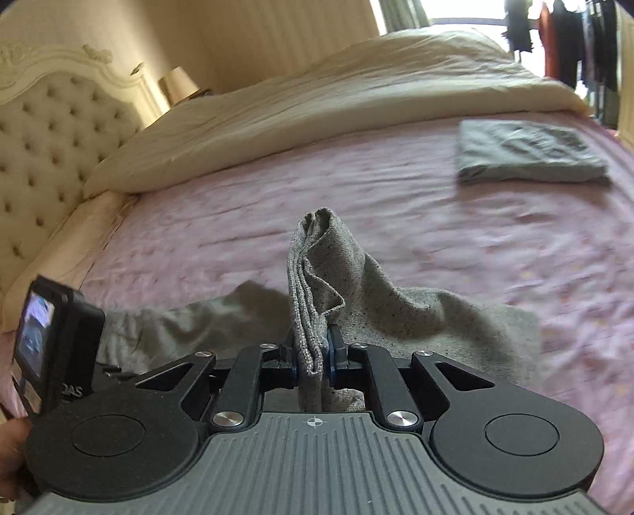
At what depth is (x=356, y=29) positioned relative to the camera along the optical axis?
1.519 meters

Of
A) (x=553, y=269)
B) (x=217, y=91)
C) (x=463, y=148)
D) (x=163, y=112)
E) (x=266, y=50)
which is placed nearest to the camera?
(x=553, y=269)

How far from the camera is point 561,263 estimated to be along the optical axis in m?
0.269

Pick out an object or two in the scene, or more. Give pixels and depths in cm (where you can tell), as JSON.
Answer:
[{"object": "folded grey garment", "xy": [526, 156], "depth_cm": 38.2}, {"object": "pink sheet", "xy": [396, 205], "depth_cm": 44.3}, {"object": "pink bed", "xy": [436, 222], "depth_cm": 38.9}, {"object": "gray pants", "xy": [416, 317]}]

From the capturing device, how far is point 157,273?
1.729ft

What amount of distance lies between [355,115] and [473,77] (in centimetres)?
39.4

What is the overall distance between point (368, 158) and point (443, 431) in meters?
0.587

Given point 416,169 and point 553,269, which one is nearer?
point 553,269

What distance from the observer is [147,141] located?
101.0 cm

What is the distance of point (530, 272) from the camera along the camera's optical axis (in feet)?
0.924

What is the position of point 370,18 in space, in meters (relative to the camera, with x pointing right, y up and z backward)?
(0.370, 1.627, -1.414)

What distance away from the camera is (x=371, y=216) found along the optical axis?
0.443 meters

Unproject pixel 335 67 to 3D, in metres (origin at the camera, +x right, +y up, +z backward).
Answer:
(0.086, 0.800, -1.004)

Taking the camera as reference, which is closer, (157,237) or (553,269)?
(553,269)

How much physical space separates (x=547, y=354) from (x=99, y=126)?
169.6 cm

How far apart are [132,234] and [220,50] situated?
211.0cm

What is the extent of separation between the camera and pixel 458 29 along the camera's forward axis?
2.755 ft

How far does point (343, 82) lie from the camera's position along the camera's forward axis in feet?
2.870
